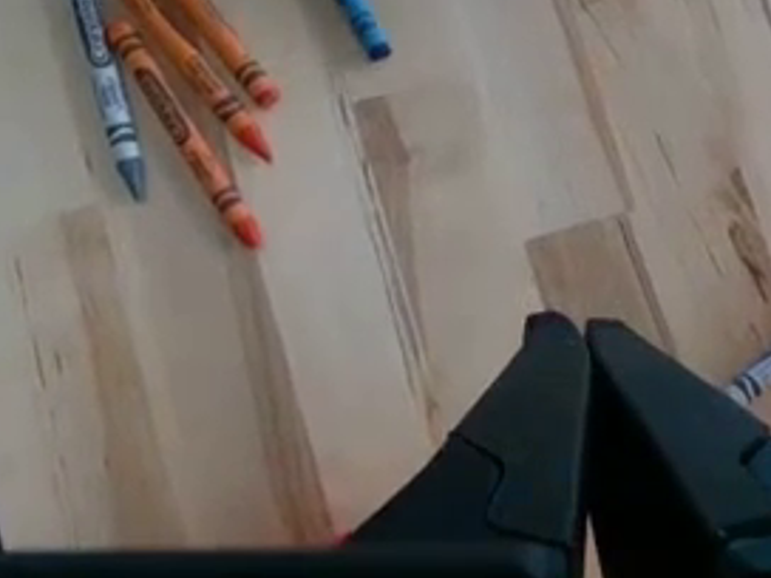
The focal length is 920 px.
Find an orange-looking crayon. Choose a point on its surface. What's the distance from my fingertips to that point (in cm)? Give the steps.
Where the fingertips would meet: pixel (596, 356), depth ≈ 10.9 cm
Orange-looking crayon: pixel (131, 52), depth ≈ 30.1 cm
Forward = object depth - fingertip depth = 30.1 - 10.9 = 19.2 cm
Right of the fingertips ≈ -13.3 cm
Down from the fingertips ≈ -6.7 cm
Total distance = √(forward² + right² + down²) = √(19.2² + (-13.3)² + (-6.7)²) = 24.3 cm
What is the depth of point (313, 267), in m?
0.308
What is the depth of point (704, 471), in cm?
6.8
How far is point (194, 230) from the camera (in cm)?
30.3
